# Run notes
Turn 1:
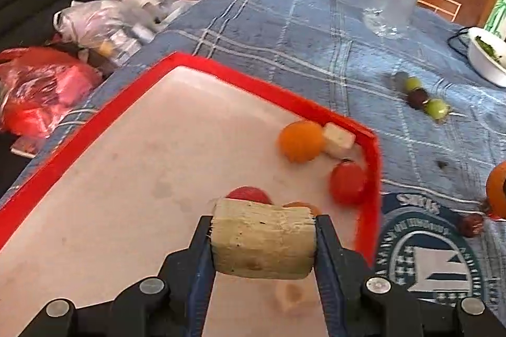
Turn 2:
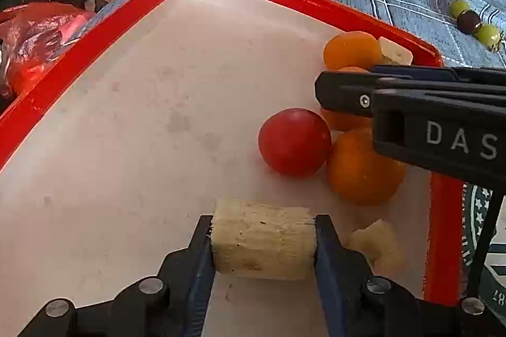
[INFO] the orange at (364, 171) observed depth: 12.7 cm
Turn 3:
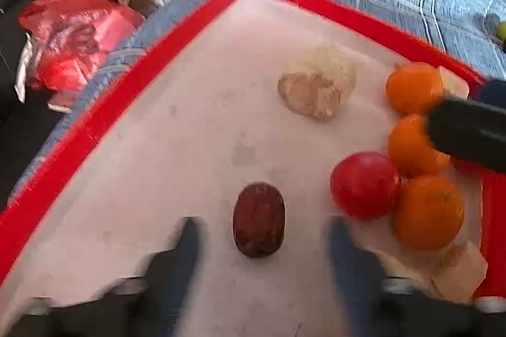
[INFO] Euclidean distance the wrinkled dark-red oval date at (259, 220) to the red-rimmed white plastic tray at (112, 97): 8.5 cm
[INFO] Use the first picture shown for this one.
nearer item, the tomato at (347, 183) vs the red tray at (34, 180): the red tray
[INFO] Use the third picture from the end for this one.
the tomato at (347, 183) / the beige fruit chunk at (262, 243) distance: 13.6 cm
